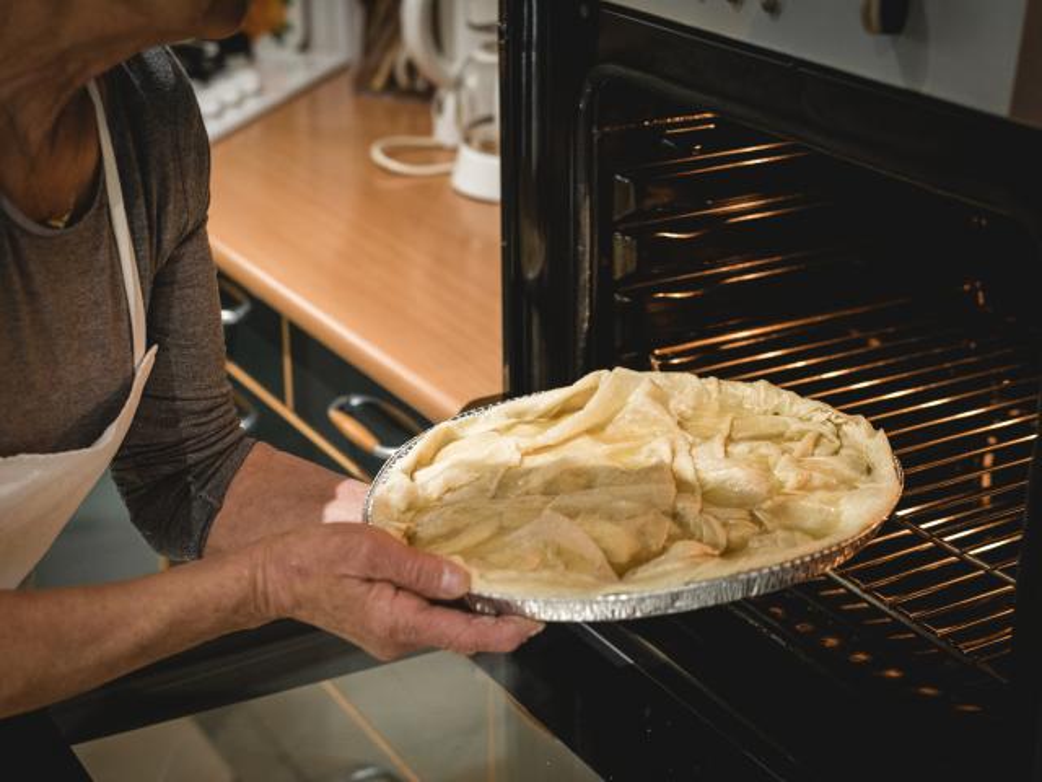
Q1. Camera-wise, the wire rack at (935, 447) or the aluminum pie pan at (650, 600), which is closer?
(1) the wire rack (2) the aluminum pie pan
A1. (2) the aluminum pie pan

Q2. Tell me how long the folded pastry dough at (639, 486) is, end to end.
(1) 0.17 m (2) 0.29 m
A2. (2) 0.29 m

Q3. I need the length of the aluminum pie pan at (650, 600).
(1) 0.26 m (2) 0.50 m
A3. (1) 0.26 m

Q4. Of the two, the shirt sleeve at (184, 378) and the folded pastry dough at (639, 486), which one is farther back?
(1) the folded pastry dough (2) the shirt sleeve
A4. (2) the shirt sleeve

Q5. What distance is there between the shirt sleeve at (184, 378) and the folded pastry dough at (639, 486)?
(1) 0.38 m (2) 0.64 m
A5. (1) 0.38 m

